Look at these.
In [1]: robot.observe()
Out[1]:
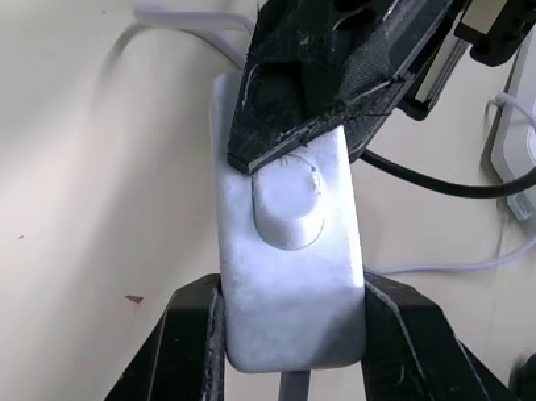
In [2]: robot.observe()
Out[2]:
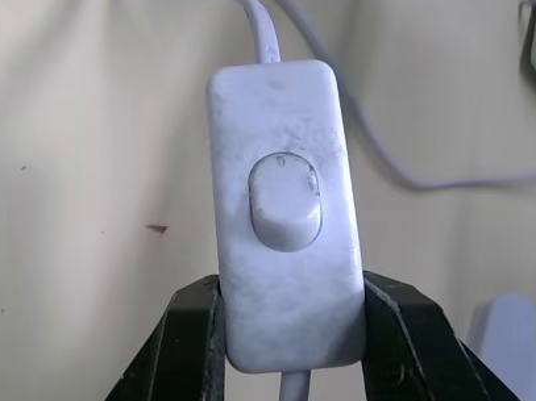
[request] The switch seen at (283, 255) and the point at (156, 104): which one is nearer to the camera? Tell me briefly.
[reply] The switch seen at (283, 255), it seems.
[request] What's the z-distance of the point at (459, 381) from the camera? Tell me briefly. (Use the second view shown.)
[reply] Roughly 64 millimetres from the viewpoint.
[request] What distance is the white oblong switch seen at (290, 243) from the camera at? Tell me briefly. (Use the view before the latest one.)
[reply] It's roughly 87 millimetres from the lens.
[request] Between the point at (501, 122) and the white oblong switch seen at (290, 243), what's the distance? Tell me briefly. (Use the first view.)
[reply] 332 millimetres or so.
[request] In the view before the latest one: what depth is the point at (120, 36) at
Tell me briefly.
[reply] 209 millimetres or so.
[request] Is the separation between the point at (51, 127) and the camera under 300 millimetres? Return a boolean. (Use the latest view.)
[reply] true
